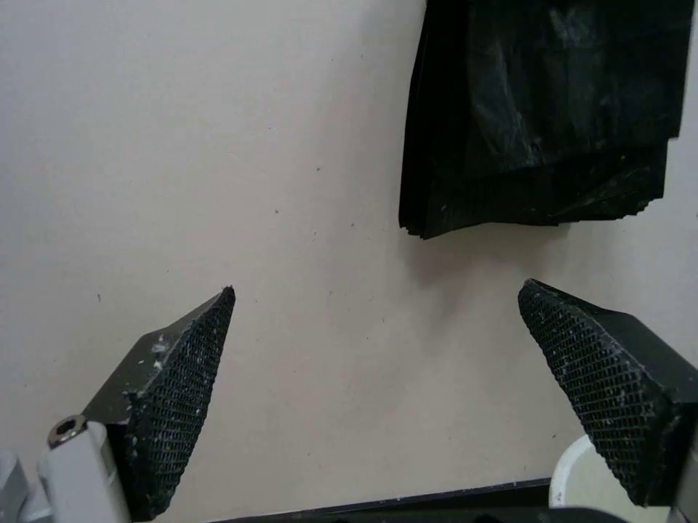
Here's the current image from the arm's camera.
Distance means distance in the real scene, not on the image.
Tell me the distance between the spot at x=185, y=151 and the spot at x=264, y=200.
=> 0.115m
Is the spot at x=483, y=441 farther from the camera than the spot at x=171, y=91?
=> yes
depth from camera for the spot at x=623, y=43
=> 0.293m
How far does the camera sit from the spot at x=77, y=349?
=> 0.511m
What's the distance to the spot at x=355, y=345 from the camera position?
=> 0.541m
